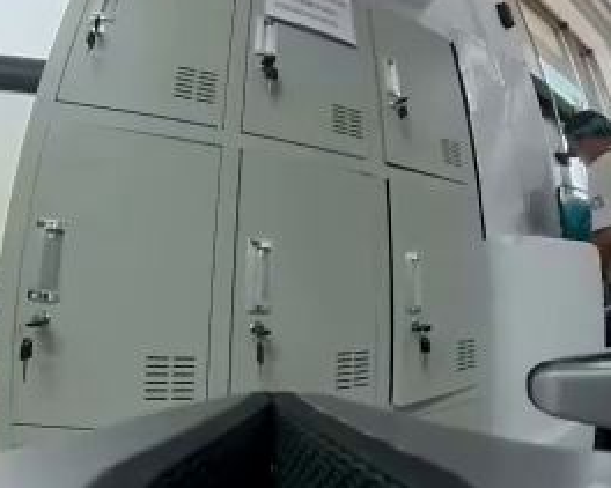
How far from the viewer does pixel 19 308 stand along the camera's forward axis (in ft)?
1.174

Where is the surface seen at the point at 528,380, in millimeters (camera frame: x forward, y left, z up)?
(157, -113, -70)

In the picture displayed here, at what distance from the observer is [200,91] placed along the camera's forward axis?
0.517 meters

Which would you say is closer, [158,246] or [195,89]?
[158,246]

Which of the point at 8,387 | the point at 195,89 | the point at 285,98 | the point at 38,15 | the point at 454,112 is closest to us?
the point at 8,387

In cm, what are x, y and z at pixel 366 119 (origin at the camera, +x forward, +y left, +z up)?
(66.8, -12.4, 24.8)

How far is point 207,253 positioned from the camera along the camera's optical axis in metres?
0.486

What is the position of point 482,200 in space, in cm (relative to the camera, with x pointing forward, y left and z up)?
(82.5, -44.3, 10.7)

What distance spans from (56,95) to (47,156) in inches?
3.86

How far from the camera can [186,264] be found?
0.469 metres

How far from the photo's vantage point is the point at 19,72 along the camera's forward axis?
37.98 inches

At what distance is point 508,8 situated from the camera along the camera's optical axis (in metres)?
2.112

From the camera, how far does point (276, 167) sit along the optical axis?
0.558 m

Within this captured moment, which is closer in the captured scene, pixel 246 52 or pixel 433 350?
pixel 246 52

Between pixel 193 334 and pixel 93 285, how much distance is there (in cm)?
14.9

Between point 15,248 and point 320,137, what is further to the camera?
point 320,137

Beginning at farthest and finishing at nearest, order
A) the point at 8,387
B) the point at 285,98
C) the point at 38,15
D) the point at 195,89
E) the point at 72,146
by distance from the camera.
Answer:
the point at 38,15 → the point at 285,98 → the point at 195,89 → the point at 72,146 → the point at 8,387

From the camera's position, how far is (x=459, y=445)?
0.069 metres

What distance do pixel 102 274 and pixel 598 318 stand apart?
1282mm

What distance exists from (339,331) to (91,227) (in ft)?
1.329

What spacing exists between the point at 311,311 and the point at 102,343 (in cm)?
30.6

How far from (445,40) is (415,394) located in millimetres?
908

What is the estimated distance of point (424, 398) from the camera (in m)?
0.626
